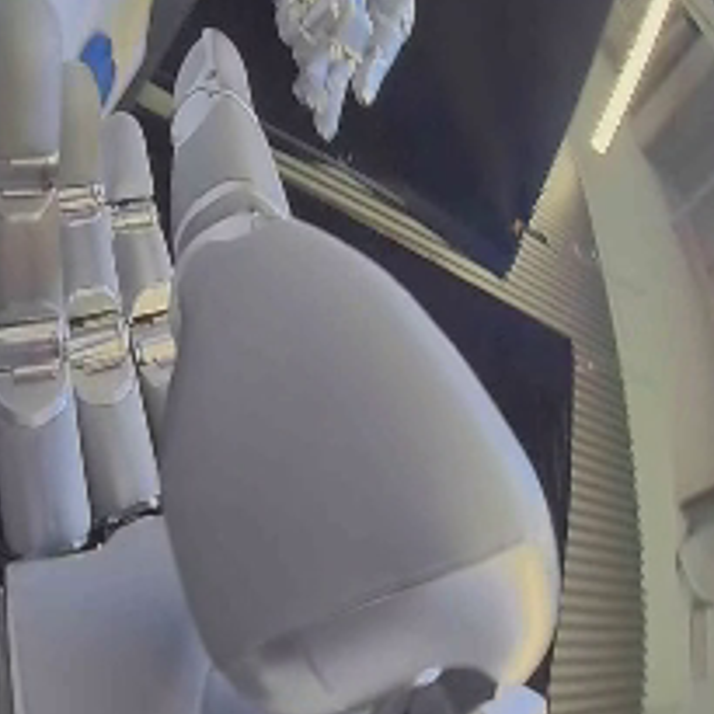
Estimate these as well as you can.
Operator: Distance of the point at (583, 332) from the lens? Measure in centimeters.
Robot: 166.4 centimeters
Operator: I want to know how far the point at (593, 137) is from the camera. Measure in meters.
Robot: 2.300 meters
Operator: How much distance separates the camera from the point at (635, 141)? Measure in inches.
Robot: 105.1 inches
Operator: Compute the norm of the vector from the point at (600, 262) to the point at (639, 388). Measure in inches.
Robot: 17.4 inches
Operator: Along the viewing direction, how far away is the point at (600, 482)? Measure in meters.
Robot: 1.495 meters
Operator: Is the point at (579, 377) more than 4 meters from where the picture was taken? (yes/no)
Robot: no
